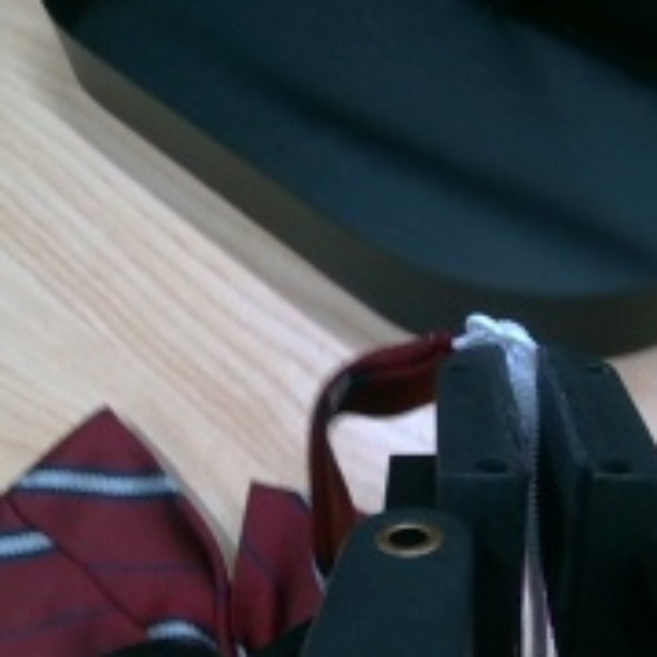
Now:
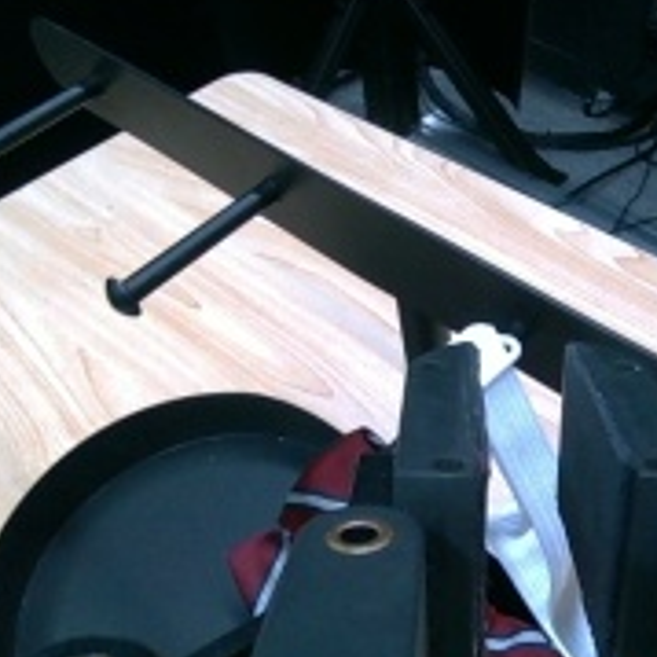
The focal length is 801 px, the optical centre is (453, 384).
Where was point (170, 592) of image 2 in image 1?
[227, 21]
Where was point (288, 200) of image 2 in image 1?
out of view
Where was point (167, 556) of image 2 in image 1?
[220, 0]
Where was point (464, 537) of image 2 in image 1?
on the gripper
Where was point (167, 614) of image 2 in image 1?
[226, 34]
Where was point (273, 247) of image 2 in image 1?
out of view
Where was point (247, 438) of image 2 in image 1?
out of view
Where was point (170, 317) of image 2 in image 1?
out of view
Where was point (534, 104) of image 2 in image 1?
out of view
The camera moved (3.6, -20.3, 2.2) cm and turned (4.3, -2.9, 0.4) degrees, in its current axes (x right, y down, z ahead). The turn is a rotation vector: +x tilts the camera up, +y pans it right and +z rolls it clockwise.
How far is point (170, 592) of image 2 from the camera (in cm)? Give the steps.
Same point in image 1: (227, 21)
Lens distortion: small
Without the rotation = (227, 21) rotated by (-4.3, 2.9, -0.4) degrees = (274, 97)
Shift in y = 97 - 592 = -495 px
Pixels from centre = 97 - 384 = -287 px
Depth = (focal length * move down - pixels from centre * move ahead) / shift = (801 * (-20.3) - (-287) * 2.2) / (-495) = (-16260.3 - (-631.4)) / (-495) = -15628.9 / (-495) = 31.6 cm
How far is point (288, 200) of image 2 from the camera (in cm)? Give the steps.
Same point in image 1: out of view, so can't triangulate
Depth by eye ≈ 17.2 cm
